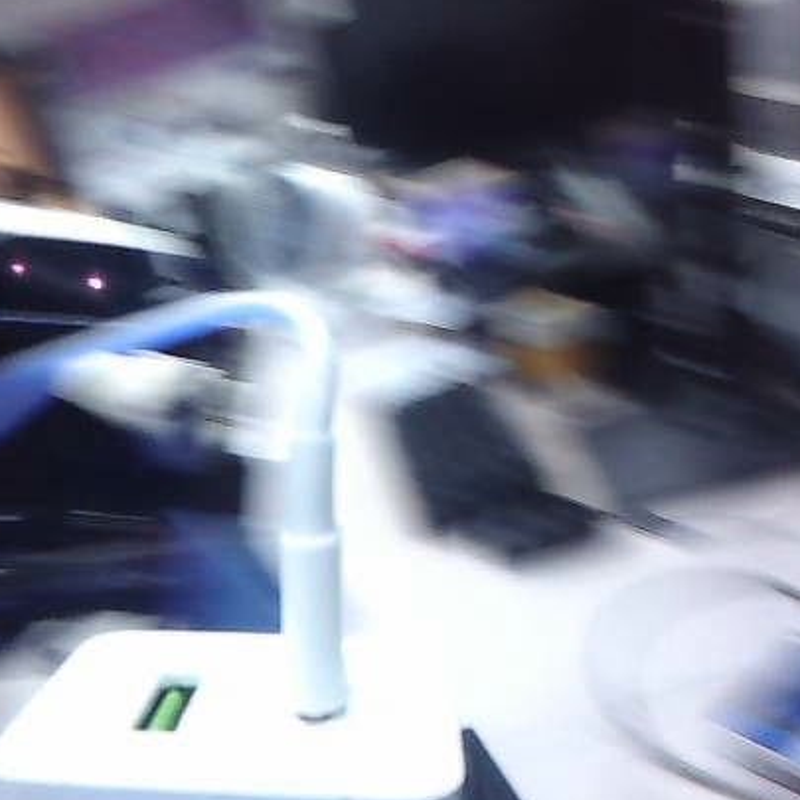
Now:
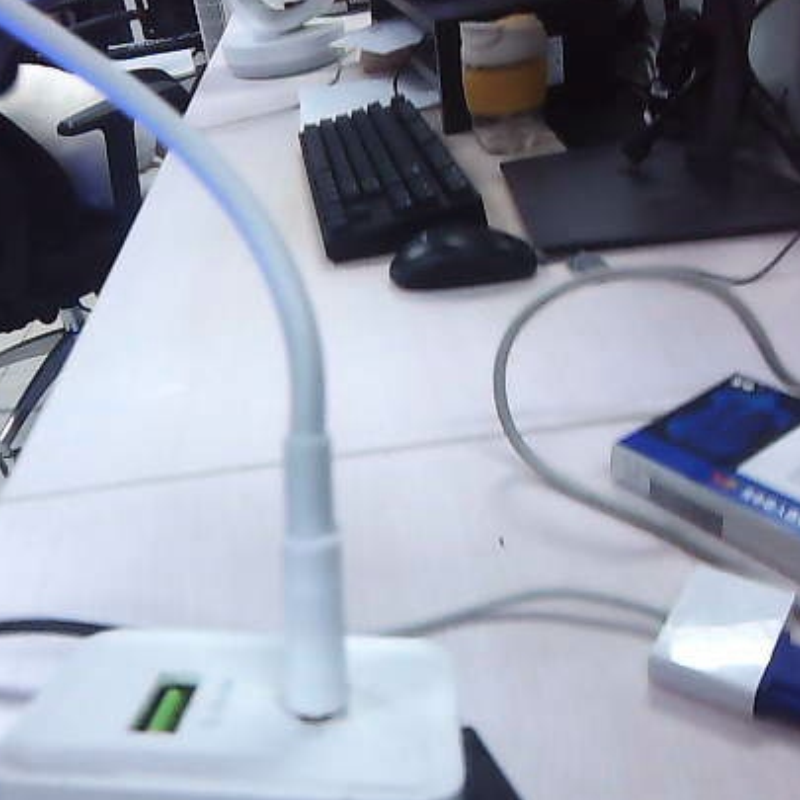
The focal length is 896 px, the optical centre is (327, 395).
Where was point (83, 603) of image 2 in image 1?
out of view
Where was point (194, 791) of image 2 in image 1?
moved
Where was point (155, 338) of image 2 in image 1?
hidden
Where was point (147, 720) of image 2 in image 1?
on the gripper
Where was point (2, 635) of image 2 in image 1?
out of view
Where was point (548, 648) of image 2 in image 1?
out of view
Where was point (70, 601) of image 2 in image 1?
out of view
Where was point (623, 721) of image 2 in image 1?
out of view
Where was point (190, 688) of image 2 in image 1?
on the gripper
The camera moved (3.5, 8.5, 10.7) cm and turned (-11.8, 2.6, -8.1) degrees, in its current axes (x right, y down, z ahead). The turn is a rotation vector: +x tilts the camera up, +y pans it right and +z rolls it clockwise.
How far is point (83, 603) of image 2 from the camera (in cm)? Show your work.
In image 1: out of view, so can't triangulate
Estimated depth ≈ 44.1 cm
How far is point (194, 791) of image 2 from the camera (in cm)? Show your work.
In image 1: it moved, so can't triangulate
Estimated depth ≈ 7.8 cm
